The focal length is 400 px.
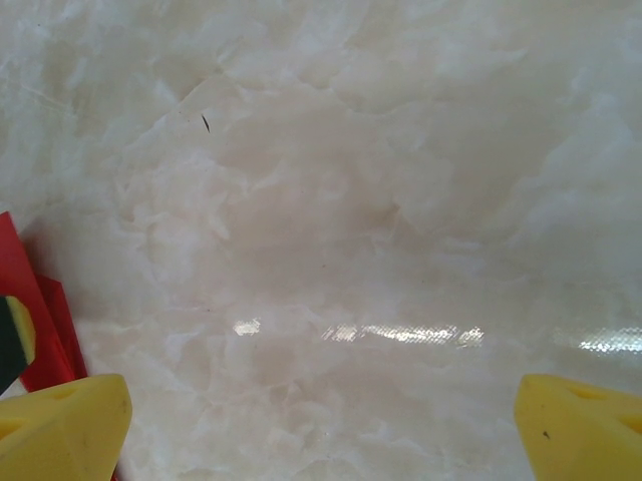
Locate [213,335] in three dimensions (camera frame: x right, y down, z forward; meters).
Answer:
(-0.054, 0.045, 0.196)

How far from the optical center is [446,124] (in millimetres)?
165

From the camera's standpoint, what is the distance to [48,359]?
0.194 meters

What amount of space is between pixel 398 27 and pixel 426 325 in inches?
5.28

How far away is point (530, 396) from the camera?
0.289 feet

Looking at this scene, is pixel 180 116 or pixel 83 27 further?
pixel 83 27

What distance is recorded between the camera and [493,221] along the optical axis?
5.99 inches

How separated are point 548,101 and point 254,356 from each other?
16.4 cm

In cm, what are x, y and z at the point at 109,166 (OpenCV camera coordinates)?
(-13.1, -4.8, 24.3)

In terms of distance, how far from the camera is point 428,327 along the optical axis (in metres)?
0.156

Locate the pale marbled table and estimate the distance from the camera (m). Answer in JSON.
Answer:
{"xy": [331, 180], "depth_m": 0.182}

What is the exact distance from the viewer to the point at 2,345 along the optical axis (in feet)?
0.538

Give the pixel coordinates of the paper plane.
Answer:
(31,291)

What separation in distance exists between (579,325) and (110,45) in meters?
0.306

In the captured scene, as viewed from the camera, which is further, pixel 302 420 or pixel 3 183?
pixel 3 183

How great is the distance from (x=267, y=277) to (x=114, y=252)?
0.347 ft

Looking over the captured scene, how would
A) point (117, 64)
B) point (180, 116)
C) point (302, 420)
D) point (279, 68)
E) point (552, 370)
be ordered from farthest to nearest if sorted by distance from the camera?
point (117, 64) > point (180, 116) > point (279, 68) > point (302, 420) > point (552, 370)

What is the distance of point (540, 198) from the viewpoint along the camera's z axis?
0.147m

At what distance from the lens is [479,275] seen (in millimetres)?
151
